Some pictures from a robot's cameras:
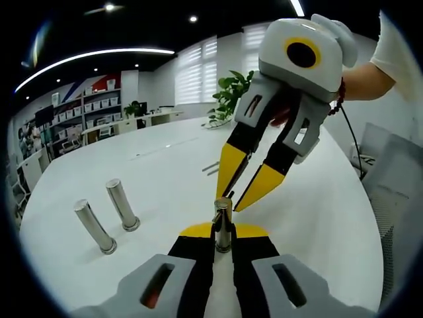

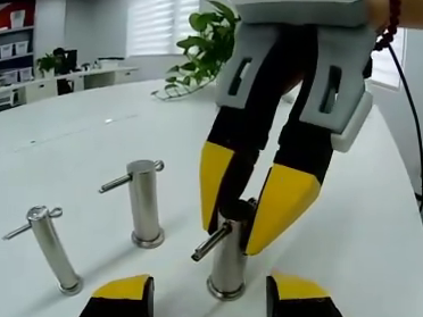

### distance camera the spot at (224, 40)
about 0.72 m

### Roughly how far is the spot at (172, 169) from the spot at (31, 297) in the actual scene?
about 0.21 m

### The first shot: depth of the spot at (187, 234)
about 0.08 m

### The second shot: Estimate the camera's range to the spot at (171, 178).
about 0.27 m

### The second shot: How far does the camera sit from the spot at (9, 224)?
about 0.16 m

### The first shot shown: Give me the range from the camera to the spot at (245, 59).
about 2.21 m

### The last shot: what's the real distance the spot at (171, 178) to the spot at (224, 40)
about 0.61 m

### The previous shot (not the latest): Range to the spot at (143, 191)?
about 0.21 m

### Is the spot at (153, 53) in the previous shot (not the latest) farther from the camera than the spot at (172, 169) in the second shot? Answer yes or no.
yes

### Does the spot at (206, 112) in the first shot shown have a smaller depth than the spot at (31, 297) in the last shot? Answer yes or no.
no

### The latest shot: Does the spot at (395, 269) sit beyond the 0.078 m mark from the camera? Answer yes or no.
yes

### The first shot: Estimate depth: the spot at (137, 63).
about 3.46 m

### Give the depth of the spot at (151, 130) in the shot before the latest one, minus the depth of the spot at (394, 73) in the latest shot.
-0.85 m

